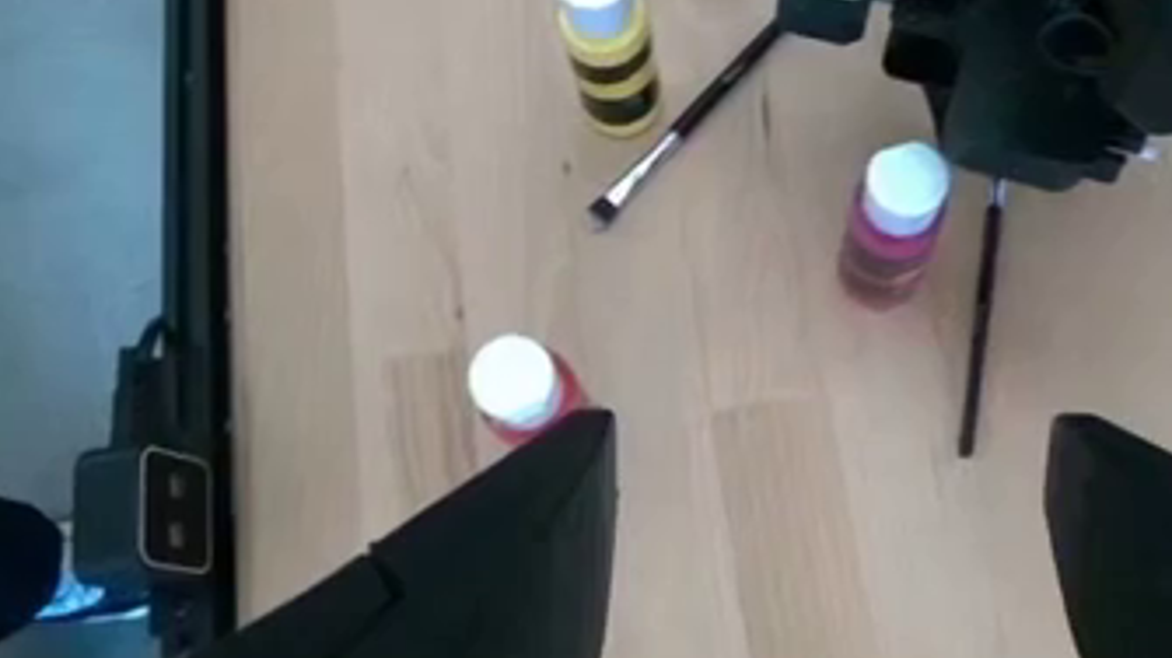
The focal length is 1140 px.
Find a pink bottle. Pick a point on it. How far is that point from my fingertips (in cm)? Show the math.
Where the fingertips would meet: pixel (846, 461), depth: about 10.9 cm
Pink bottle: pixel (526, 393), depth: about 35.4 cm
Ahead = object depth - fingertip depth = 35.4 - 10.9 = 24.5 cm
Right of the fingertips: about -7.6 cm
Down from the fingertips: about 2.1 cm
Total distance = sqrt(ahead^2 + right^2 + down^2) = sqrt(24.5^2 + (-7.6)^2 + 2.1^2) = 25.7 cm
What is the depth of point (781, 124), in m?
0.492
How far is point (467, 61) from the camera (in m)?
0.506
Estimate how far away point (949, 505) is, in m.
0.438
